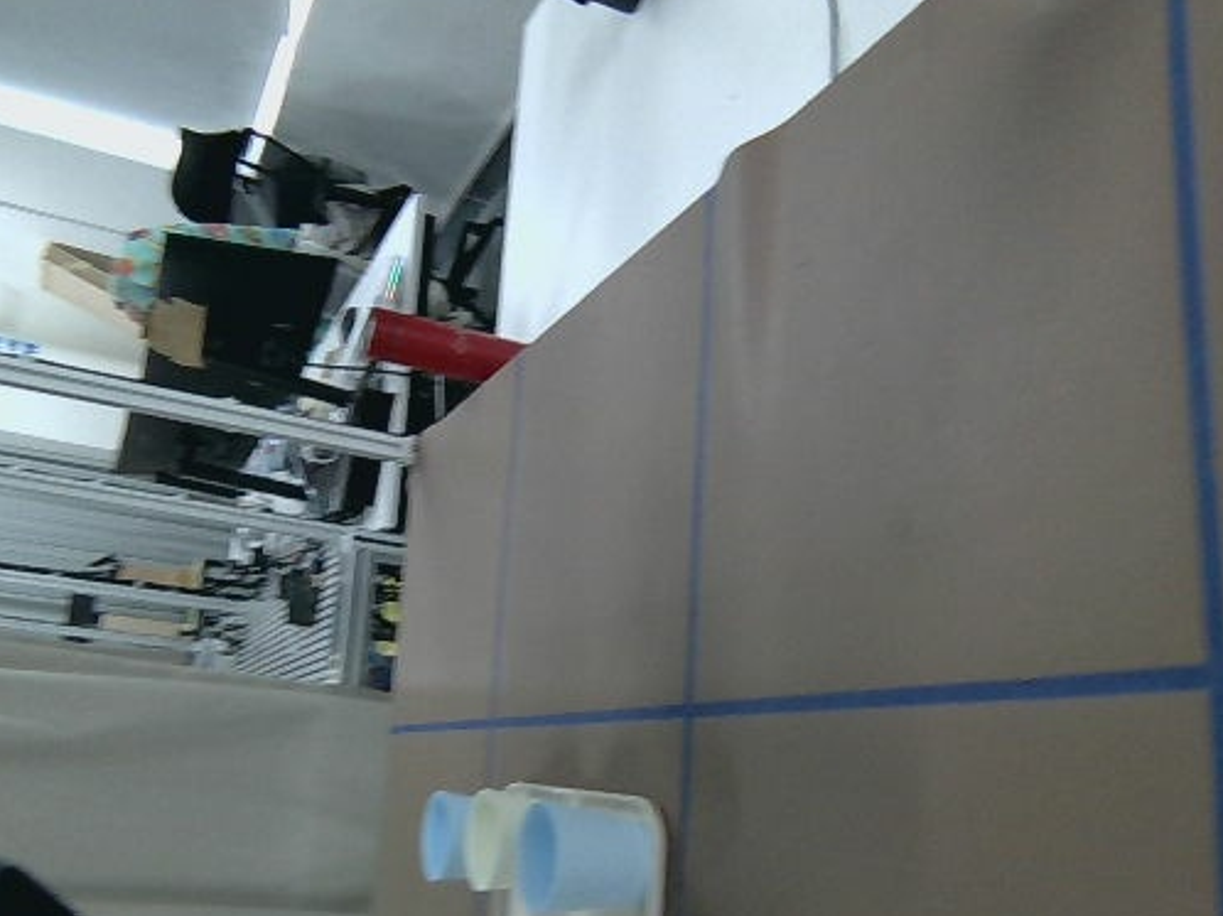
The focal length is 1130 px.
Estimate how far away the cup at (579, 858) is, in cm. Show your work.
True span ≈ 9.6 cm
Edges: (519, 858), (652, 858)
Apparent span = 652 − 519 = 133 px
Distance = focal length × true span / apparent span = 1130 × 9.6 / 133 = 81.6 cm
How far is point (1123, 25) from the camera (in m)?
0.511
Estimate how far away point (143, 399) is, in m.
1.419
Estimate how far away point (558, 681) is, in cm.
100.4
